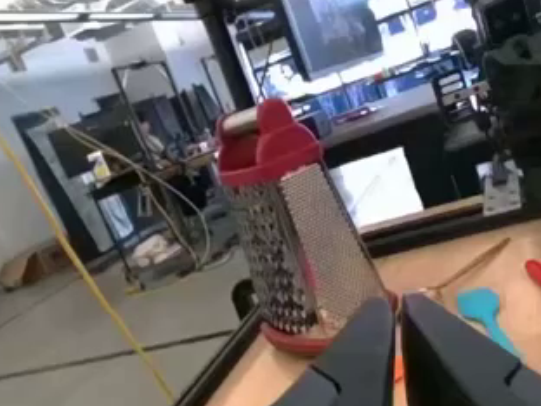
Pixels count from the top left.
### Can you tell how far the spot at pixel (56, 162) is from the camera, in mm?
Somewhere near 4963 mm.

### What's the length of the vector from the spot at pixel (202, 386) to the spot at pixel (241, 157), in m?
0.234 m

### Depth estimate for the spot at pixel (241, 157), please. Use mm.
576 mm from the camera.

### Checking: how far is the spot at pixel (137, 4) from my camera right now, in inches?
Estimated at 201.8 in.

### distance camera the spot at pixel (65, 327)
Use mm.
It's roughly 3886 mm from the lens.

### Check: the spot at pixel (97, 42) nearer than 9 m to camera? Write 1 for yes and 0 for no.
1

